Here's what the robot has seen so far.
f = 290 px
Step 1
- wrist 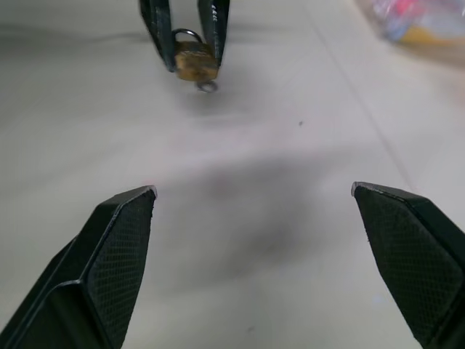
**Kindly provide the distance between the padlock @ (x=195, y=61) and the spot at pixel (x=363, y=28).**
36.5 centimetres.

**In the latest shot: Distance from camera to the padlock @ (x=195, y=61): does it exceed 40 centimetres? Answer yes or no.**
No.

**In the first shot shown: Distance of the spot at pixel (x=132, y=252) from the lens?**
7.8 centimetres.

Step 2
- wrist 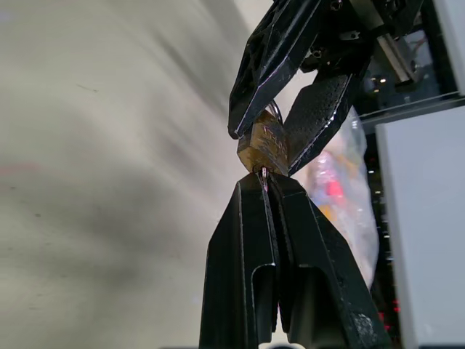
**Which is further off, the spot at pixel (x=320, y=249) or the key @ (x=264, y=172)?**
The key @ (x=264, y=172).

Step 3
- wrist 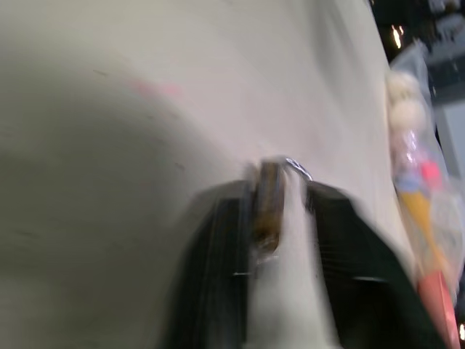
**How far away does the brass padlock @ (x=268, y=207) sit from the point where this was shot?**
9.7 centimetres.

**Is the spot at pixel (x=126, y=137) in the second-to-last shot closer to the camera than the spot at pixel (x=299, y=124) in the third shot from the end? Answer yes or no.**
Yes.

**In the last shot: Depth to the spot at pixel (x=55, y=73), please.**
6.8 centimetres.

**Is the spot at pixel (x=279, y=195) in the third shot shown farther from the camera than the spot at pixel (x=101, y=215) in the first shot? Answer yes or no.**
Yes.

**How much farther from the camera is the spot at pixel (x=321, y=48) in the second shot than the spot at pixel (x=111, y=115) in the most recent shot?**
6.0 centimetres.

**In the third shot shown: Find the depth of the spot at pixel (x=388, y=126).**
39.1 centimetres.

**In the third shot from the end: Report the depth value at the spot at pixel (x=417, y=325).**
6.9 centimetres.

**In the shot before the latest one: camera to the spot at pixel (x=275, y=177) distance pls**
9.2 centimetres.

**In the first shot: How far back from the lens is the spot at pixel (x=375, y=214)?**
8.8 centimetres.

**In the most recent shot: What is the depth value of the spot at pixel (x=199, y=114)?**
10.5 centimetres.

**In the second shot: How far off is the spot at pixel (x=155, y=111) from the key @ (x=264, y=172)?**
12.8 centimetres.

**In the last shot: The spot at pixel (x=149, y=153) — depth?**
8.4 centimetres.

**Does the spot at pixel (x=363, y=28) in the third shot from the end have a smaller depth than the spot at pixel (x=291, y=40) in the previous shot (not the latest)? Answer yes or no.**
No.

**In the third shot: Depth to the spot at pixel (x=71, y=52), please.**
7.2 centimetres.

